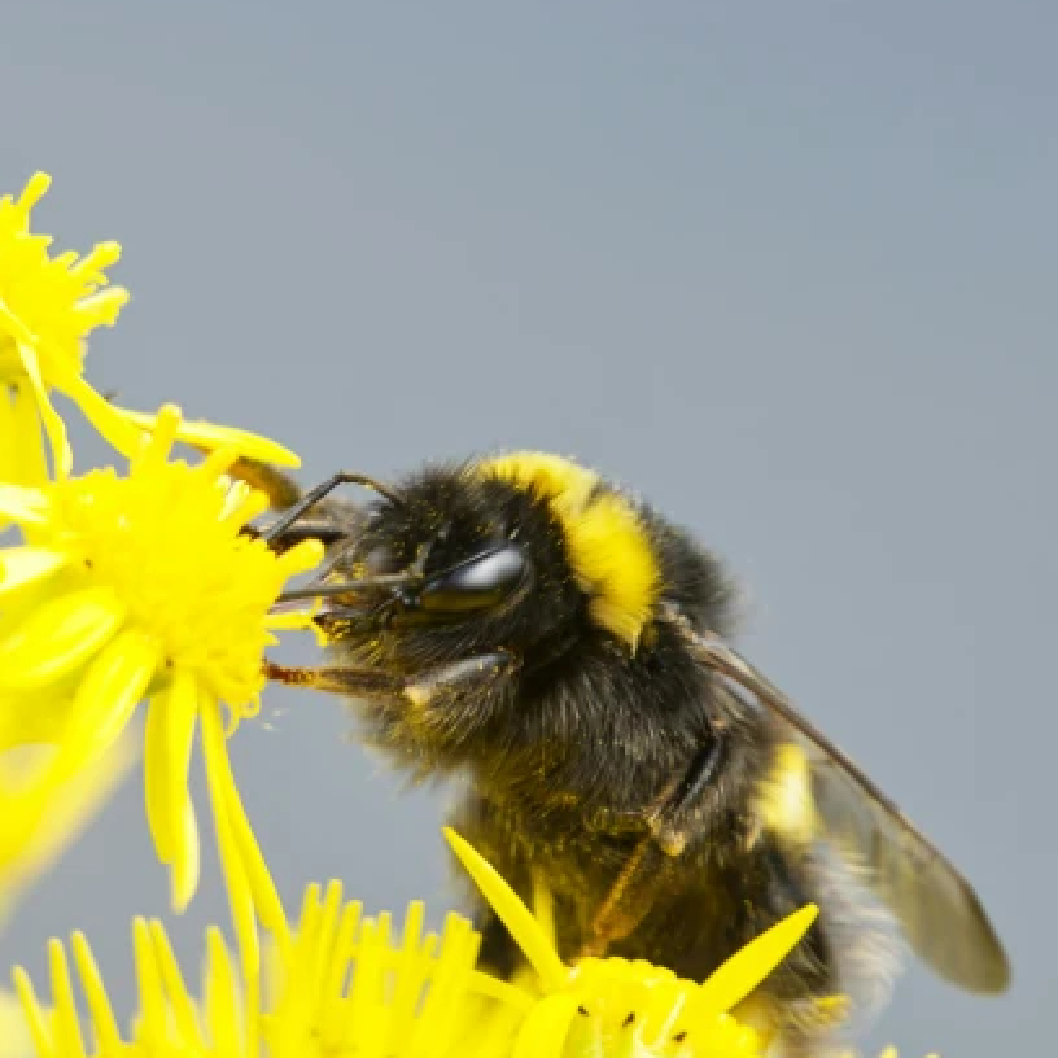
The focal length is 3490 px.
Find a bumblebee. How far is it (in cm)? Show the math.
Pixel: (618, 732)
Edge pixels: (281, 488), (1002, 986)
Size in pixels = √((1002 − 281)² + (986 − 488)²) = 876 px
True size ≈ 1.8 cm
Depth = focal length × true size ÷ size in pixels = 3490 × 1.8 ÷ 876 = 7.2 cm
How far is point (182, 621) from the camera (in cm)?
5.7
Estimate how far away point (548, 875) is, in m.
0.068
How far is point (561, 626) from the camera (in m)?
0.070
